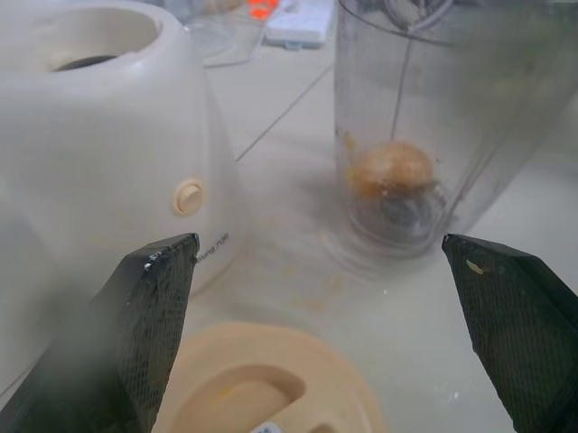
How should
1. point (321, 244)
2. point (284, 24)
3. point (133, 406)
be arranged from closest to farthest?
point (133, 406), point (321, 244), point (284, 24)

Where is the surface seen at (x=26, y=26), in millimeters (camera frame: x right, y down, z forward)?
(-141, -103, 190)

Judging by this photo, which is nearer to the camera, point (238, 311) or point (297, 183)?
point (238, 311)

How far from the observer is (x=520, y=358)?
68 millimetres

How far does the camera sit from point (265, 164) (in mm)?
336

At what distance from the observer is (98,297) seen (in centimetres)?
6.3

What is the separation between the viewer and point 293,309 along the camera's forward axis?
233mm

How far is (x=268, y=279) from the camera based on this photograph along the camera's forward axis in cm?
25.0

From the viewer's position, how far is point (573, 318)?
58 mm

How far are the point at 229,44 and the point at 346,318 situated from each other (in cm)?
45.1

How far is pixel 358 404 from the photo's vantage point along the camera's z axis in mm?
175

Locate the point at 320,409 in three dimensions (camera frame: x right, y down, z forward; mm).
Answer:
(15, 93, 170)

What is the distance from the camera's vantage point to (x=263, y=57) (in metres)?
0.496

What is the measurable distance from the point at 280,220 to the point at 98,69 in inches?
6.72

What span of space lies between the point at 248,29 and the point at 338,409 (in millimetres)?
559

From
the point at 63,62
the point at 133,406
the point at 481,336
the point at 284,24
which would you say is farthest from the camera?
the point at 284,24

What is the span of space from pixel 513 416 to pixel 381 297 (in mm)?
169

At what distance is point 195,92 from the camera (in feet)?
0.616

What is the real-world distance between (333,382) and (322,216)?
139 millimetres

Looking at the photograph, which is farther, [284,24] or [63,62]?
[284,24]

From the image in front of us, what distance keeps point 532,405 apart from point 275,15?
585 mm

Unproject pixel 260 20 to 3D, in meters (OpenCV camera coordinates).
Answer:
(-0.045, -0.326, 0.585)
